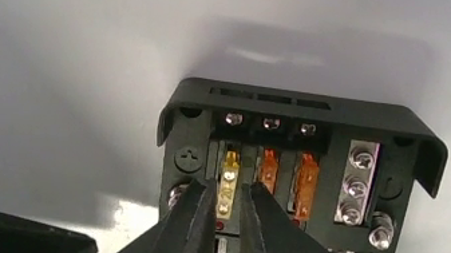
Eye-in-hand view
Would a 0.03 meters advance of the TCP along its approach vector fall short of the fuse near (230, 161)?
No.

